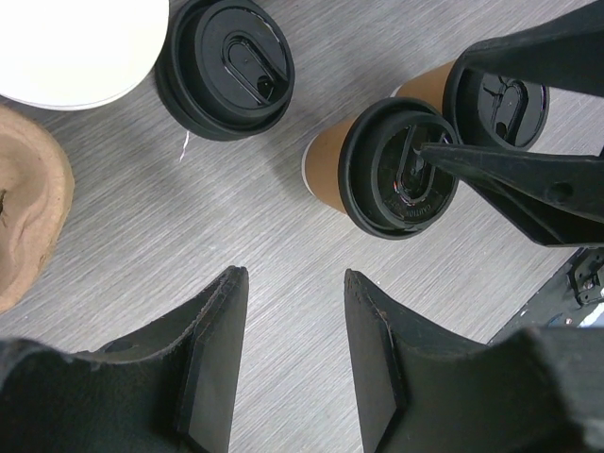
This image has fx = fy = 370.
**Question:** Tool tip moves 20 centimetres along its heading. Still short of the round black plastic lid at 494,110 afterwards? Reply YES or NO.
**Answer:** NO.

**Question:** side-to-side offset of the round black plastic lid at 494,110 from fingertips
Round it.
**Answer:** 13 centimetres to the right.

